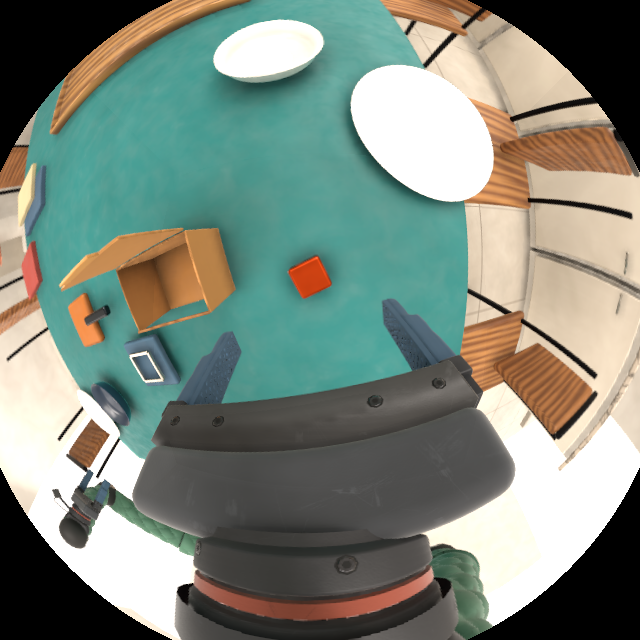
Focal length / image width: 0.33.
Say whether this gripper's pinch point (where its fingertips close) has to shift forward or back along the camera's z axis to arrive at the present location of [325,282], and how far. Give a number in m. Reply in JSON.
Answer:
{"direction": "forward", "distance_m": 0.134}

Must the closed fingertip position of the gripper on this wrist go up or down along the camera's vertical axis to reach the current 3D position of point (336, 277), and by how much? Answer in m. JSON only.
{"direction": "up", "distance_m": 0.068}

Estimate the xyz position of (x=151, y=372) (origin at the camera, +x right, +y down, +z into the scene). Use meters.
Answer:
(-0.357, 0.111, 0.341)

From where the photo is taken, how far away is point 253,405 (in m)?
0.06

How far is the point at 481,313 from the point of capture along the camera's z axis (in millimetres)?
1221

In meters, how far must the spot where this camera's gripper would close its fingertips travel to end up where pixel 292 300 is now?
0.17

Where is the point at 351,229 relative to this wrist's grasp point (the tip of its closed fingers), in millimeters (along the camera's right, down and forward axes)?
(54, -133, 127)

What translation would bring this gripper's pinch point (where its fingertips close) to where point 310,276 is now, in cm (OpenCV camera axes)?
(-0.4, -6.4, 13.0)

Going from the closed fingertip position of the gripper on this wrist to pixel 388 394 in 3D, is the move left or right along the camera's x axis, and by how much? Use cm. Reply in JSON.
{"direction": "right", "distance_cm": 2.9}

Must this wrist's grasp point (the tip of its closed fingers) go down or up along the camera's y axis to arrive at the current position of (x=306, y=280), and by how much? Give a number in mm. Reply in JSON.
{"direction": "up", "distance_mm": 59}

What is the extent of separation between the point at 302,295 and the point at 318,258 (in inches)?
2.20

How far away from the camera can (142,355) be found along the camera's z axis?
32.3 cm

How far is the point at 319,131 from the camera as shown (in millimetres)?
216

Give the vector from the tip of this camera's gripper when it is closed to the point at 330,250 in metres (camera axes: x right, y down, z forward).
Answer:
(0.024, -0.104, 0.139)

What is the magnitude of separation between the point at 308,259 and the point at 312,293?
47mm

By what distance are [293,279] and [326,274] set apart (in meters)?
0.04

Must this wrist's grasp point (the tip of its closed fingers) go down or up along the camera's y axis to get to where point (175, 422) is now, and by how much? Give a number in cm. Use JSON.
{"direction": "down", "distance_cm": 3.2}

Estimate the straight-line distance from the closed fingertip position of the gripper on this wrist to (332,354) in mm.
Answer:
220

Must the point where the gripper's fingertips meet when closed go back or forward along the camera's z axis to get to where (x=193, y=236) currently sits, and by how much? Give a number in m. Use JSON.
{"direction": "forward", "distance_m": 0.048}

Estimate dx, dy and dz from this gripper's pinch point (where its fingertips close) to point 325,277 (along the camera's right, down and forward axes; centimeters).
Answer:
(1.7, -6.3, 13.1)
